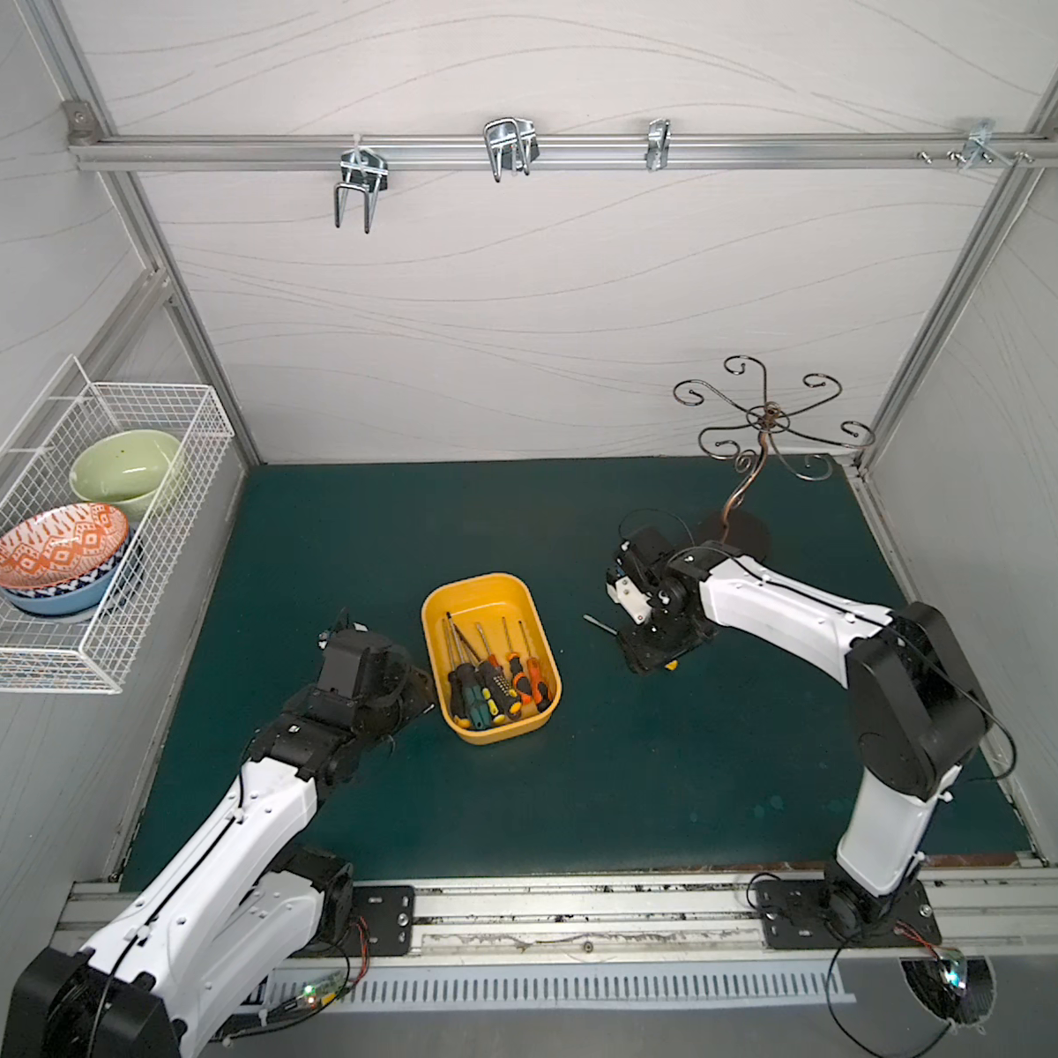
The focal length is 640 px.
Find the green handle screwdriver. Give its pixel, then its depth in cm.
(468, 681), 90.9 cm
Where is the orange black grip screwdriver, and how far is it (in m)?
(539, 692), 0.906 m
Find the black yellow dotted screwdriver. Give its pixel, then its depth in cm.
(501, 689), 89.0 cm
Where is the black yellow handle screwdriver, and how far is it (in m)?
(458, 674), 0.920 m
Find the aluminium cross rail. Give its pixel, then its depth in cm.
(87, 149), 77.8 cm
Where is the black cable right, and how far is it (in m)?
(757, 877), 0.759 m
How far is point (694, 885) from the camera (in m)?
0.783
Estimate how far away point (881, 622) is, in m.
0.517
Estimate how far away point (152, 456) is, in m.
0.730
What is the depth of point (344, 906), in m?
0.676
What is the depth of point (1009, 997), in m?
0.712
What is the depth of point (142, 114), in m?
0.813
